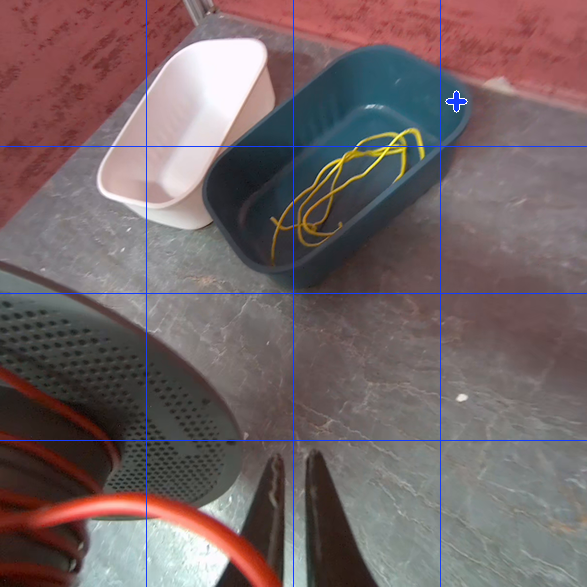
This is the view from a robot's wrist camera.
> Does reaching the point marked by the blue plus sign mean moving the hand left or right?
right
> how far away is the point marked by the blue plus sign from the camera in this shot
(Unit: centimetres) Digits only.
29.2
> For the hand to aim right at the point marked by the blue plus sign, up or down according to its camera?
up
